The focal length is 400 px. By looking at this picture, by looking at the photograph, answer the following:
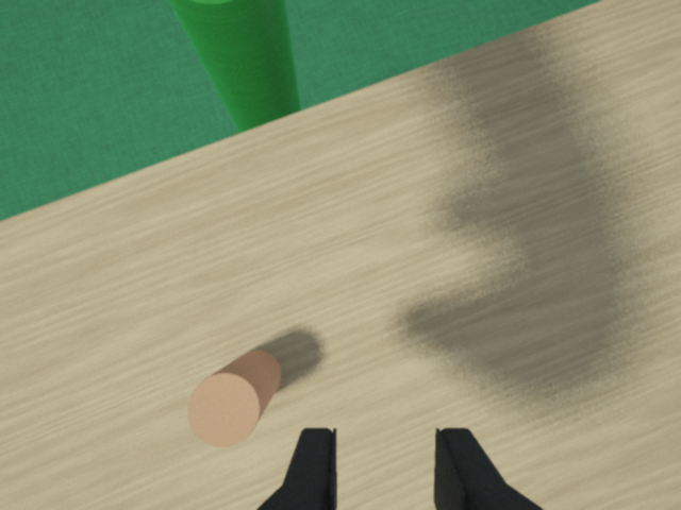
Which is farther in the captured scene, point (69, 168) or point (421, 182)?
point (69, 168)

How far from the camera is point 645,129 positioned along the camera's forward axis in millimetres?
291

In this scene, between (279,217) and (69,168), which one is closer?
(279,217)

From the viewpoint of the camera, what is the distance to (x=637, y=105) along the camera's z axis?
0.293 metres

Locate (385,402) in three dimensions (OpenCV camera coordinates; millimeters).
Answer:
(30, 97, 264)

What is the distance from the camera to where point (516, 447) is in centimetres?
26.3

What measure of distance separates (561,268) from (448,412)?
12.6cm

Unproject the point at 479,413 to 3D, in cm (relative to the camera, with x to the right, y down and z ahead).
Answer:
(9.2, 10.5, 26.5)

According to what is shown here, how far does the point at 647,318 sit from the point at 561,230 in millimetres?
83

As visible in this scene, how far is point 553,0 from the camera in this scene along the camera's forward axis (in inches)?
39.65

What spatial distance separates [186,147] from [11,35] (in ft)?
1.650

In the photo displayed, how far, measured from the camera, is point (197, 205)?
10.81 inches

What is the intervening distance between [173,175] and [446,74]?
0.678ft

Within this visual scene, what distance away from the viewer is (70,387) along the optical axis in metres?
0.259

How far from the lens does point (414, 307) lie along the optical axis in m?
0.272

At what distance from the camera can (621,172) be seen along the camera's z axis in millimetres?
287

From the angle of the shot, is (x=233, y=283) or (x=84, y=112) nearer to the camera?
(x=233, y=283)

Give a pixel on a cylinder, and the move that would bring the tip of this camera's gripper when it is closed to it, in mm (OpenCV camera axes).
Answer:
(233, 398), offset (-60, 11, 78)
